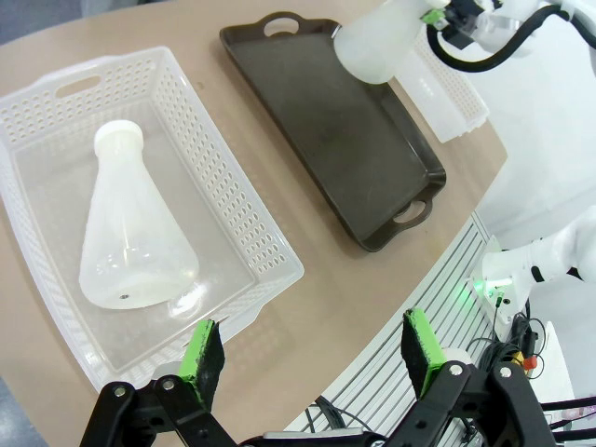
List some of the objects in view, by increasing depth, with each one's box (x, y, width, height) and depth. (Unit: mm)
1. white plastic basket: [0, 47, 304, 342]; 283 mm
2. dark brown tray: [220, 12, 226, 239]; 520 mm
3. white plastic basket: [396, 28, 93, 114]; 595 mm

